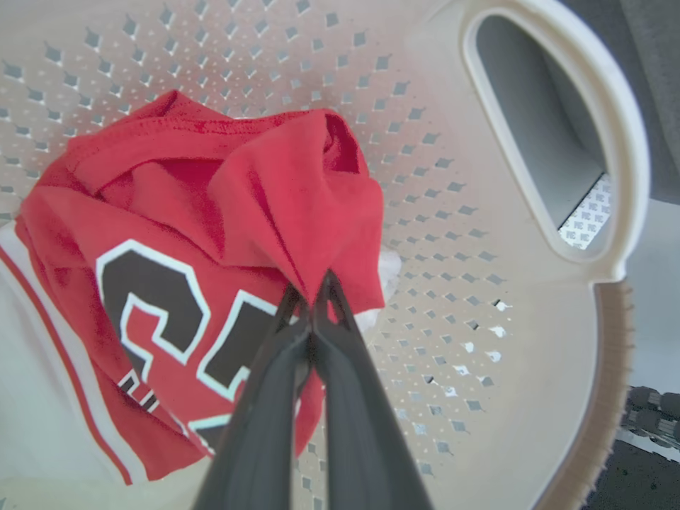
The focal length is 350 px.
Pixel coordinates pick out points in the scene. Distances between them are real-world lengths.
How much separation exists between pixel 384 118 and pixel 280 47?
0.155ft

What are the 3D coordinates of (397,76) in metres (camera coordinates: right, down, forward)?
(0.019, -0.060, 0.118)

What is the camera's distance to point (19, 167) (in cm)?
13.1

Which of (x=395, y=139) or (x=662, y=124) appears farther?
(x=662, y=124)

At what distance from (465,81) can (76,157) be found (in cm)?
13.9

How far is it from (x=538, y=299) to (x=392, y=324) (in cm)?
8.0

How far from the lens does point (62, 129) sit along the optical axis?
0.430ft

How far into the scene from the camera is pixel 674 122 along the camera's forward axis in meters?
0.217

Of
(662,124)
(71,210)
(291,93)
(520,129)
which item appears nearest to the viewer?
(71,210)

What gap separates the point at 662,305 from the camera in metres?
0.453

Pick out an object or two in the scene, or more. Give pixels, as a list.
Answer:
- red jersey [174,212]

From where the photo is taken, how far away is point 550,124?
307 millimetres

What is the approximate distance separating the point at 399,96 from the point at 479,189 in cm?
4.3

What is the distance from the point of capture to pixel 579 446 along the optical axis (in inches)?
4.72

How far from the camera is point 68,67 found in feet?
0.360

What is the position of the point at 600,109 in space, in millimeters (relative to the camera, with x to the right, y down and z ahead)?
(67, -37, 92)

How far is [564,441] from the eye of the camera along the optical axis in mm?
123

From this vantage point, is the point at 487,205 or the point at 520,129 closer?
the point at 487,205
